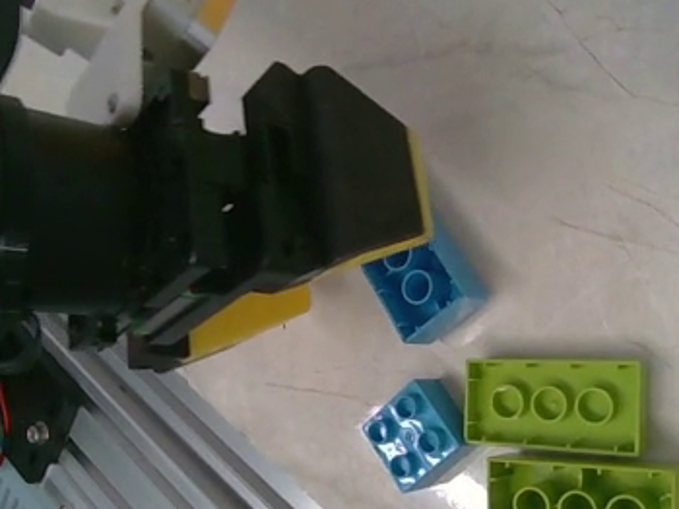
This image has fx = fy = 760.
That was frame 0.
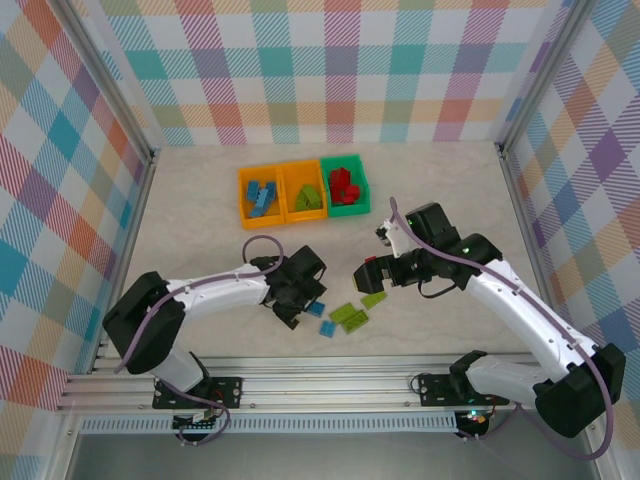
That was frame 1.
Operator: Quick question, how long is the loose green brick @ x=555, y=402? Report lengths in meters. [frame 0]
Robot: 0.065
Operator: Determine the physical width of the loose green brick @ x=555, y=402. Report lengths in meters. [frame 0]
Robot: 0.032
